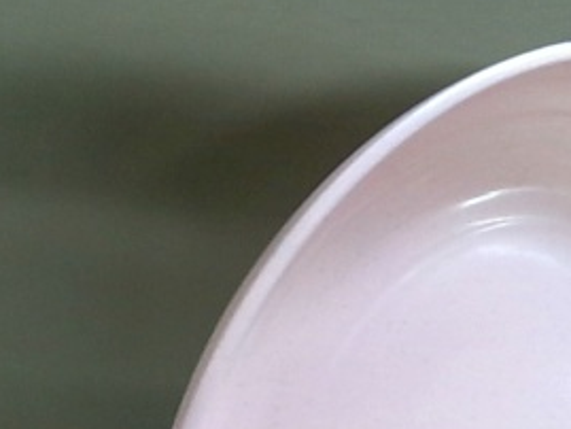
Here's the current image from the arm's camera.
Prompt: Could you estimate how far the spot at pixel <272, 338> is from the camera, in inches? Answer in JSON.
Response: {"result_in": 5.9}

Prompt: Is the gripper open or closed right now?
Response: I can't tell, because no part of the gripper is visible in the photo.

Prompt: Camera-to-pink plate @ <540, 417> range, in inches? Answer in JSON.
Response: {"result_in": 7.2}

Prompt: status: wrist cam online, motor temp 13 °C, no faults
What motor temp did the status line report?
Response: The motor temp was reported as 13 °C.

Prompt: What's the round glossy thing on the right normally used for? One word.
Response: Eating

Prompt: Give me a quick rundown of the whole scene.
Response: A pale, pinkish-white round dish with a raised rim comes in from the right and is cut off by the frame. It's on a plain grey-green surface, with a dark shadow beside it. Nothing else is in view.

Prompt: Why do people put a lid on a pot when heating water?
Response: A lid traps heat and steam, so the water boils faster.

